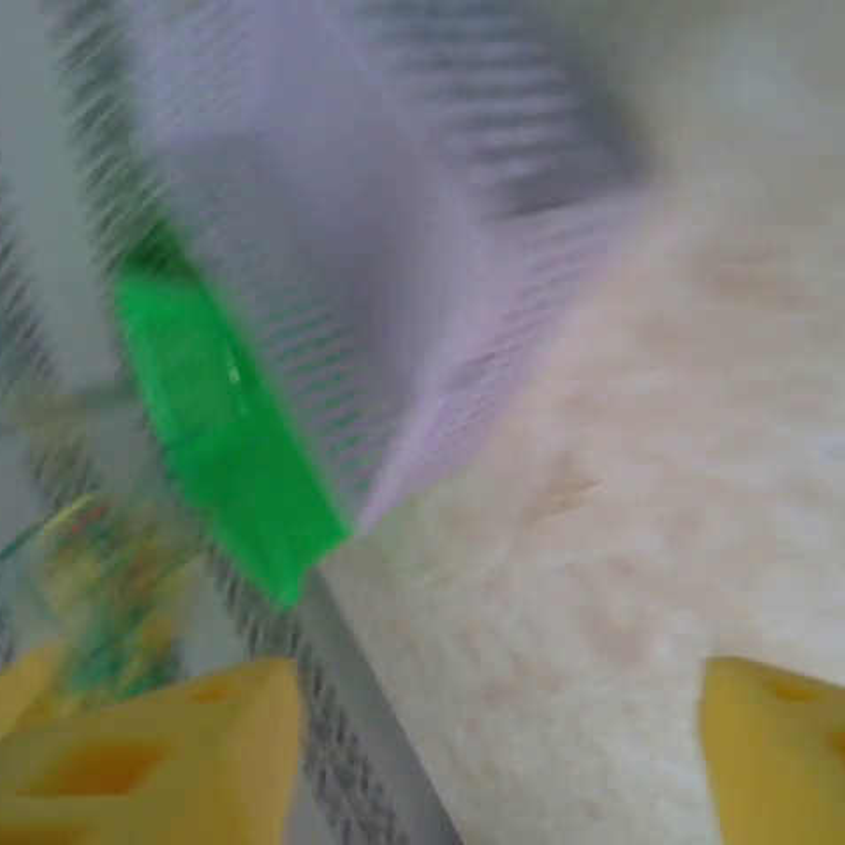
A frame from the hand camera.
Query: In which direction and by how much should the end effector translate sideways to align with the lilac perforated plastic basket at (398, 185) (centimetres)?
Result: Close to 5.4 cm to the left.
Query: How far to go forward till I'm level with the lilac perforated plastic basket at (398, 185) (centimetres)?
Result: Approximately 34.7 cm.
